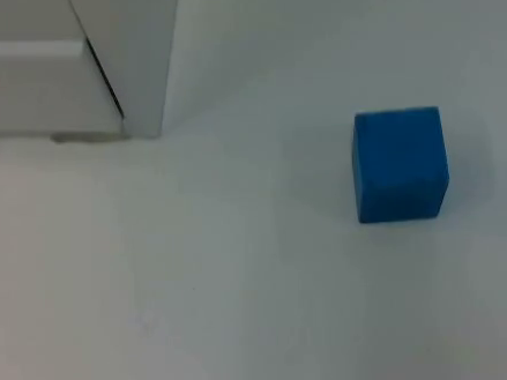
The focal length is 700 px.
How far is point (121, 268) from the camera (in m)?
0.435
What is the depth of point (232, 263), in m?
0.433
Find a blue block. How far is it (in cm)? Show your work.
Location: (399, 164)
Edges: (395, 110), (405, 220)
Span in pixels = sqrt((405 - 395)**2 + (220 - 110)**2) = 110 px
Physical span ~ 6.6 cm
Depth = focal length * physical span / span in pixels = 700 * 6.6 / 110 = 42.0 cm
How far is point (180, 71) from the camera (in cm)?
49.4
